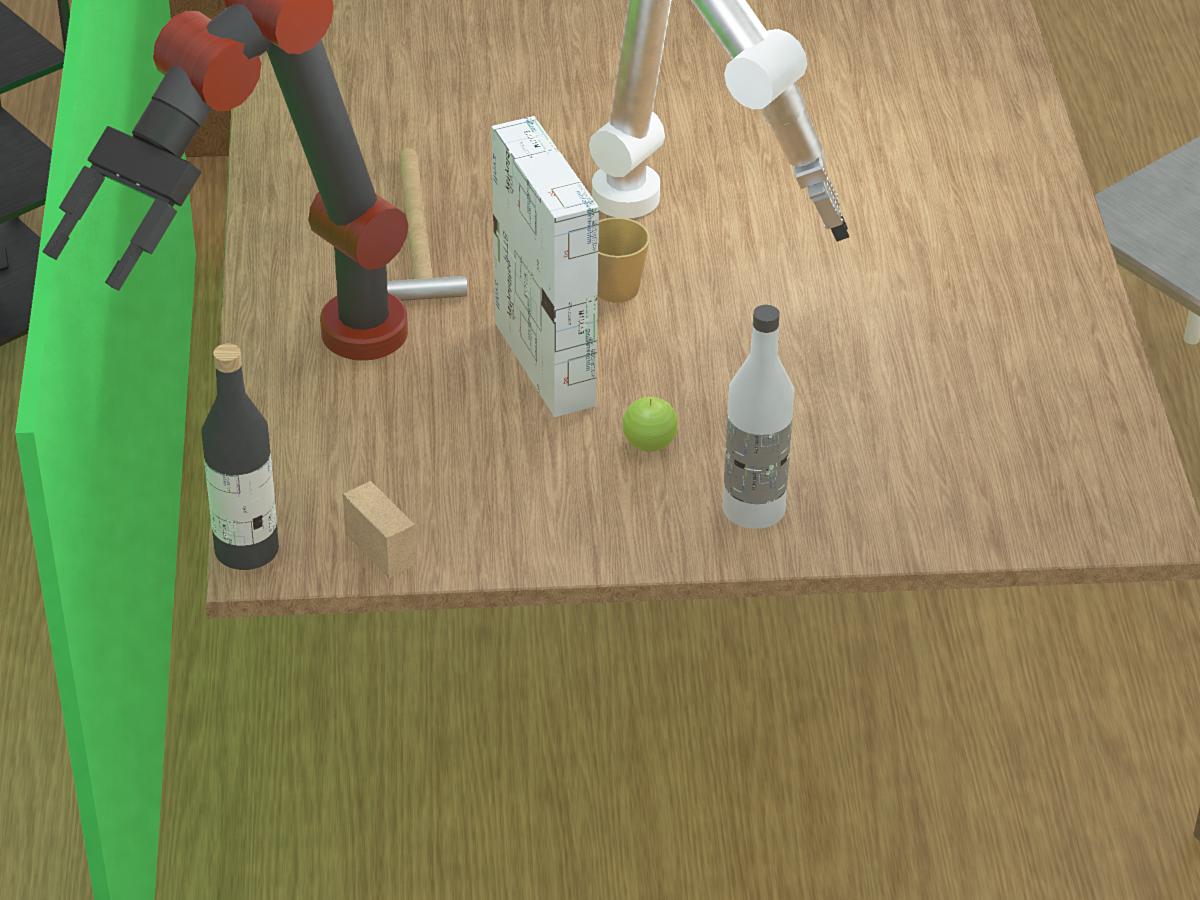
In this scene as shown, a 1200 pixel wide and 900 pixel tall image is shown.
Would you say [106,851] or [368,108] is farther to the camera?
[368,108]

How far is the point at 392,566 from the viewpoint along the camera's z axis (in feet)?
10.860

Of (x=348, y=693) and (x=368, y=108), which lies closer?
(x=368, y=108)

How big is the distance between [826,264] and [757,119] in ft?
1.116

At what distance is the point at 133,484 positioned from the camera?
13.353 feet

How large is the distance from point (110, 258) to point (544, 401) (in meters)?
0.712

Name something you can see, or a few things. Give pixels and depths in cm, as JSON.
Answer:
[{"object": "bottle", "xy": [238, 470], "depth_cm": 322.3}]

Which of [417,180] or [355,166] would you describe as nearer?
[355,166]

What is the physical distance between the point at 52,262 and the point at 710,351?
2.790ft

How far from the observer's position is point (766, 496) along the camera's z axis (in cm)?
335.6

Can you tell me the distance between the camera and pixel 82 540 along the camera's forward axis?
3470 millimetres

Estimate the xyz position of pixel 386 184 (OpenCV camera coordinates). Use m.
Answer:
(-0.293, -0.364, 3.894)

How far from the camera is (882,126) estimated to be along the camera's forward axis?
13.153 feet

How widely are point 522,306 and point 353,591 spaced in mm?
458

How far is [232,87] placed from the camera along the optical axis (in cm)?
324.5

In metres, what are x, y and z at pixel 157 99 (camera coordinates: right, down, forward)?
(-0.504, -0.399, 3.234)

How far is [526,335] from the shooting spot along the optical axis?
355.6cm

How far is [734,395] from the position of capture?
3.279m
